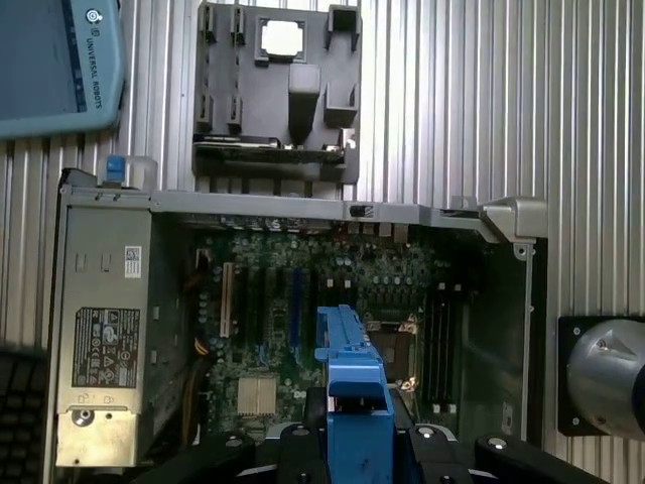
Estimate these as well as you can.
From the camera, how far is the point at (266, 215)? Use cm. Roughly 32.6 cm
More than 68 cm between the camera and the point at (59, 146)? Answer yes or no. No
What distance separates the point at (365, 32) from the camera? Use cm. Roughly 51.1 cm
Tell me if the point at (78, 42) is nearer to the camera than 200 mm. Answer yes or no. No
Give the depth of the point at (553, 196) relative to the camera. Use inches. Roughly 20.7 in
